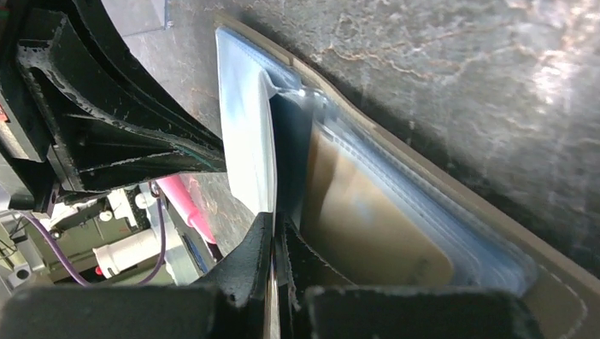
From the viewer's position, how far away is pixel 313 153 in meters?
0.13

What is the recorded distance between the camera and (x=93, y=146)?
172mm

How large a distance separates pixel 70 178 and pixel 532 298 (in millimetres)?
185

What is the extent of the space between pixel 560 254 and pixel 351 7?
0.236 feet

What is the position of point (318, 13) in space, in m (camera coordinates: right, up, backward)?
(0.005, 0.045, -0.108)

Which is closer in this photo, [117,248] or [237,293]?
[237,293]

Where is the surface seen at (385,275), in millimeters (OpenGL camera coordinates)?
(27, -34, -118)

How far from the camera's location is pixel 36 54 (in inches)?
4.18

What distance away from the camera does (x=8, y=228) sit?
794mm

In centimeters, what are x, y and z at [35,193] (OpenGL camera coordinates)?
(-11.9, -1.1, -15.8)

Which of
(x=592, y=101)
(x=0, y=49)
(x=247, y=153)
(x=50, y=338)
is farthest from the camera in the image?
(x=247, y=153)

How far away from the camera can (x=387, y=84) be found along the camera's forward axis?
0.309ft

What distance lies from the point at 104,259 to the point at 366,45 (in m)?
1.05

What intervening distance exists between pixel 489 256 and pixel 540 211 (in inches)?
0.65

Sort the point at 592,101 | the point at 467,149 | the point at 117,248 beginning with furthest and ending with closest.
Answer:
the point at 117,248
the point at 467,149
the point at 592,101

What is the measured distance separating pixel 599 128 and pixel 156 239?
1.09m

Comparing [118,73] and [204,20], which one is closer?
[118,73]

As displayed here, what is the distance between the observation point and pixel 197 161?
19.9 centimetres

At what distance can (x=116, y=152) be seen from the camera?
0.17m

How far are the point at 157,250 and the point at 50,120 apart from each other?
1.00 m

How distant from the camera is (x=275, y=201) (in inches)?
6.17

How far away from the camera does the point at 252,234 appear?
0.372 feet

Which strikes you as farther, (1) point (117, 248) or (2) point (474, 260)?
(1) point (117, 248)
